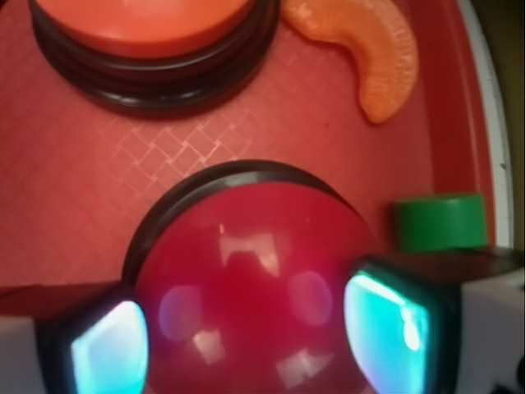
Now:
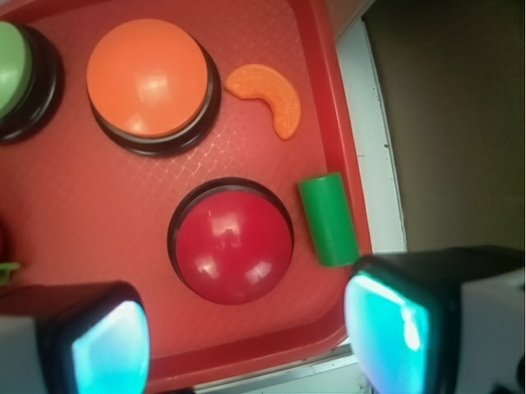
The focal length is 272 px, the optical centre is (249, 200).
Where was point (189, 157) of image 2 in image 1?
[200, 126]
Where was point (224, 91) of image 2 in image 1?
[281, 21]
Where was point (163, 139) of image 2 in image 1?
[156, 70]
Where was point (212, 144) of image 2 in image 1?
[246, 110]
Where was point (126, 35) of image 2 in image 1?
out of view
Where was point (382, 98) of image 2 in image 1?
[500, 95]
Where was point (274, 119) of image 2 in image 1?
[364, 83]
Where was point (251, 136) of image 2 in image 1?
[318, 109]
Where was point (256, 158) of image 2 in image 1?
[323, 148]
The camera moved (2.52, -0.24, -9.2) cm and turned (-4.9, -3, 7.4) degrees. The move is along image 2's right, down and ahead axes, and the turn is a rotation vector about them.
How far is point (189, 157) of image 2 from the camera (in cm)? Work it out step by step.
Match in image 1: (200, 126)
Lens distortion: small
Corrected for the turn = (200, 126) rotated by (4.9, 3, -7.4) degrees = (203, 107)
Shift in y = 107 - 157 = -50 px
Pixels from centre = 107 - 200 = -93 px
Depth = (focal length × move down - pixels from centre × move ahead) / shift = (272 × (-0.24) - (-93) × (-9.2)) / (-50) = (-65.28 - 855.6) / (-50) = -920.88 / (-50) = 18.4 cm
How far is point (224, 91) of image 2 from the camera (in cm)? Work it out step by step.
Match in image 1: (281, 21)
Lens distortion: too large to triangulate
Depth by eye ≈ 18.7 cm
